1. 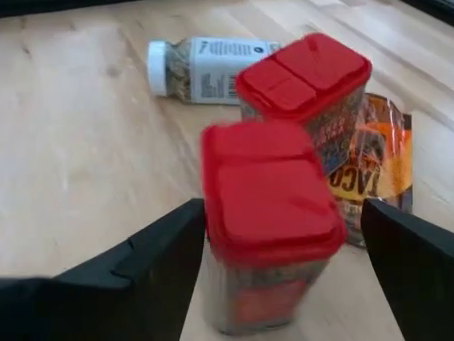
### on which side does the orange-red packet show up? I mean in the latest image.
right

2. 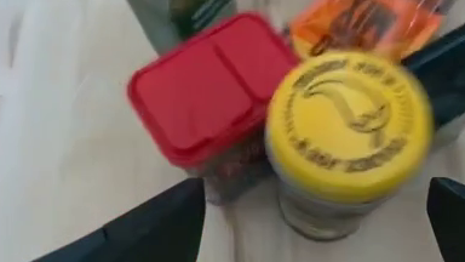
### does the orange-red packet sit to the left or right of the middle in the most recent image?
right

